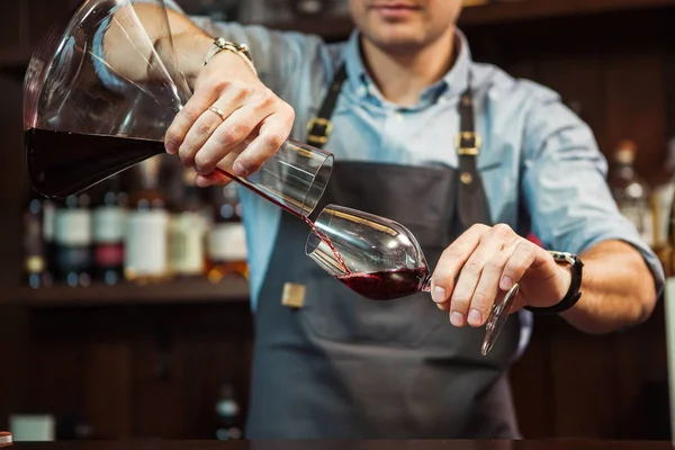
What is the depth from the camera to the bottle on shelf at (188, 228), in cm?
209.8
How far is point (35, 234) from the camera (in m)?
2.254
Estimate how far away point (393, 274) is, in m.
0.926
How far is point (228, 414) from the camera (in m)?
2.193
